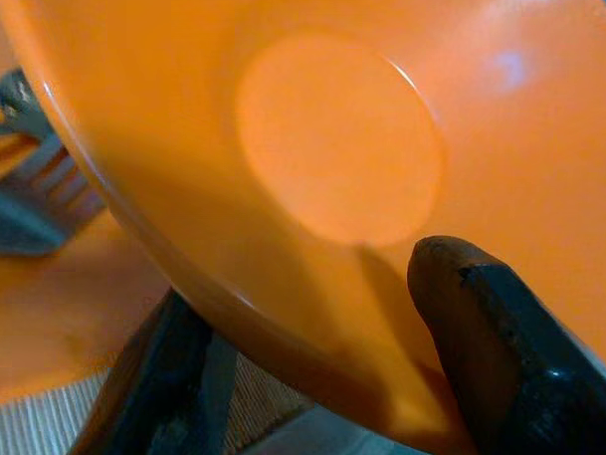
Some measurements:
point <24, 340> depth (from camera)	3.7 inches
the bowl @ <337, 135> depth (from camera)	5.7 inches
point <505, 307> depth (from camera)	2.6 inches
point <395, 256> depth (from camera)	5.2 inches
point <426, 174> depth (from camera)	6.3 inches
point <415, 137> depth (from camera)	6.5 inches
